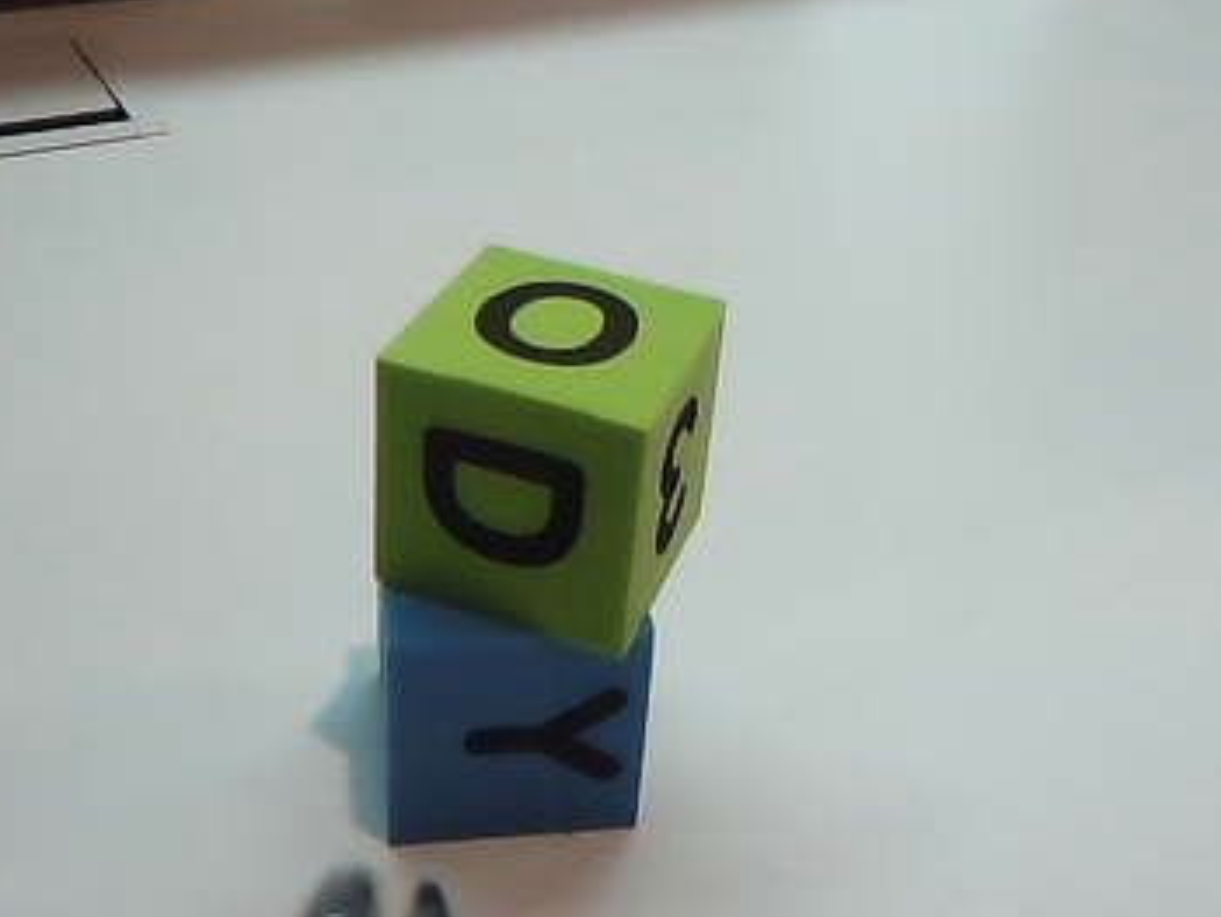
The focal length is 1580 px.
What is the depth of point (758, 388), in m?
0.467
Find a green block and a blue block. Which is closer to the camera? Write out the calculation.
Green block: pixel (552, 388), depth ≈ 27.2 cm
Blue block: pixel (521, 730), depth ≈ 30.1 cm
Compare the depths: 27.2 < 30.1
Closer: green block
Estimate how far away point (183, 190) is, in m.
0.563
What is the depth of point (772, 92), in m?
0.674
